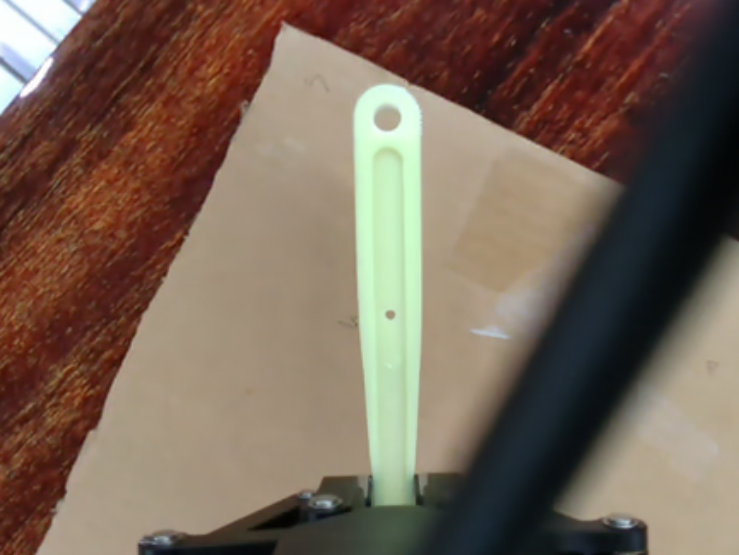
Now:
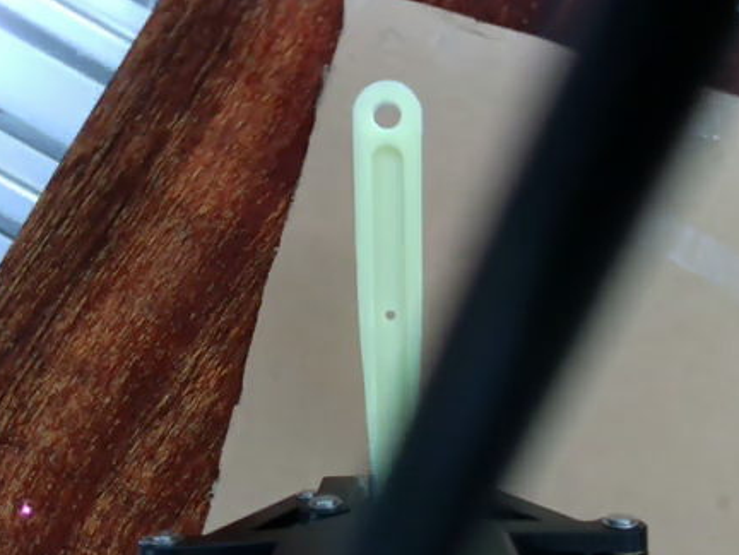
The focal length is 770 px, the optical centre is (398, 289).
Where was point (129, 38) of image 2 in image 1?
[56, 41]
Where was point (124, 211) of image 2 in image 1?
[20, 213]
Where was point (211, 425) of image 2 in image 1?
[68, 443]
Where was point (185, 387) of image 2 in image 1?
[50, 400]
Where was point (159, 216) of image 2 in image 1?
[54, 224]
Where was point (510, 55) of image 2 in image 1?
[442, 125]
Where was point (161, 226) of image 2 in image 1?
[54, 235]
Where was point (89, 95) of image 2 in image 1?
[8, 92]
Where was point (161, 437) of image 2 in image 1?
[19, 444]
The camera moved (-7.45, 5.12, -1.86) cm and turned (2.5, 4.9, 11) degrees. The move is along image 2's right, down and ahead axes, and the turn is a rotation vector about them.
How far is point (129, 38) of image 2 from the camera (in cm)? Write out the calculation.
Same point in image 1: (56, 41)
Lens distortion: small
Corrected for the turn = (56, 41) rotated by (-2.5, -4.9, -11) degrees = (-61, 145)
Shift in x = -61 - 129 = -190 px
Pixels from centre = -61 - 398 = -459 px
Depth = (focal length · move right - pixels from centre · move ahead) / shift = (770 · (-7.45) - (-459) · (-1.86)) / (-190) = (-5736.5 - 853.74) / (-190) = -6590.24 / (-190) = 34.7 cm
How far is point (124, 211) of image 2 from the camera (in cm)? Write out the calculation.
Same point in image 1: (20, 213)
Lens distortion: small
Corrected for the turn = (20, 213) rotated by (-2.5, -4.9, -11) degrees = (-69, 327)
Shift in x = -69 - 124 = -193 px
Pixels from centre = -69 - 398 = -467 px
Depth = (focal length · move right - pixels from centre · move ahead) / shift = (770 · (-7.45) - (-467) · (-1.86)) / (-193) = (-5736.5 - 868.62) / (-193) = -6605.12 / (-193) = 34.2 cm
